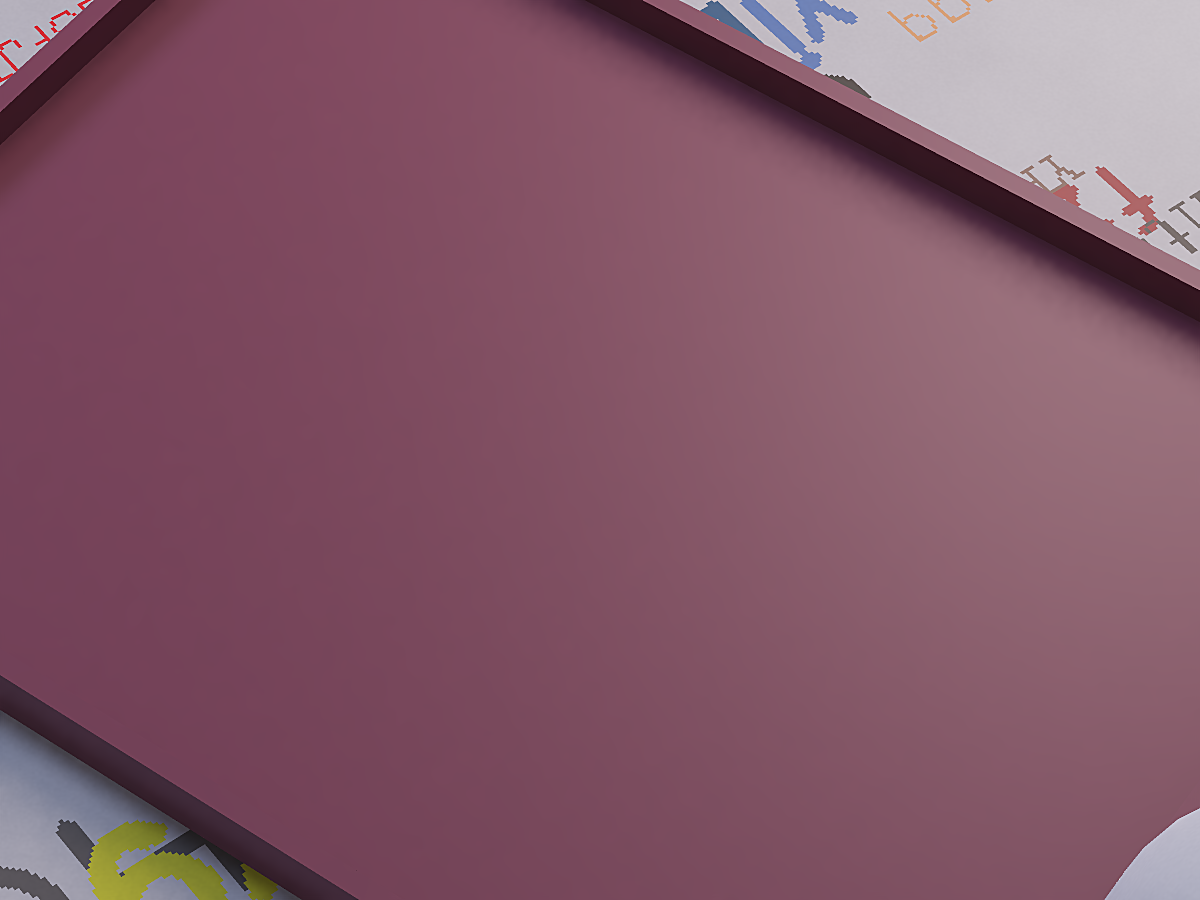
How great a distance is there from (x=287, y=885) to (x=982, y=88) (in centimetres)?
19.8

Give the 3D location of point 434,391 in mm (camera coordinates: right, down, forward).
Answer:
(-27, -9, 662)

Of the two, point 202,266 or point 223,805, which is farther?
point 202,266

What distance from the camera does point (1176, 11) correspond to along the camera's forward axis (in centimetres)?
72.2

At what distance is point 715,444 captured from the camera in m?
0.657

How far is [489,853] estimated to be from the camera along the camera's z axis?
1.997ft

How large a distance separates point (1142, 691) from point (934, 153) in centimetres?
10.7

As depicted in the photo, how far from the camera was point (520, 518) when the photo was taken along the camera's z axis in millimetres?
647

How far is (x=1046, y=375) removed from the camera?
0.667 meters

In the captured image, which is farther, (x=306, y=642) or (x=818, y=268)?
(x=818, y=268)

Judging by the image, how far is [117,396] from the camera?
66.0 cm

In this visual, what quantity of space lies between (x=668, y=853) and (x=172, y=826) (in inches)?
2.92

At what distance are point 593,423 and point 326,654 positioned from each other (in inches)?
2.41

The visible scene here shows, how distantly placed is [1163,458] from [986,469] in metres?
0.029

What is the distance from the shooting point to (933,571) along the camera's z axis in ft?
2.108

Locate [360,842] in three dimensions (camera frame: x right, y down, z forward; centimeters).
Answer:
(-3.5, 5.8, 60.9)

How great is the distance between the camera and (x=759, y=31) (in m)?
0.716

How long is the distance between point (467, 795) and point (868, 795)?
2.36 inches

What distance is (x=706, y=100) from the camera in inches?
27.64

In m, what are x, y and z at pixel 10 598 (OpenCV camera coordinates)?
(-0.091, 0.023, 0.635)

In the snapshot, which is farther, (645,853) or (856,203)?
(856,203)
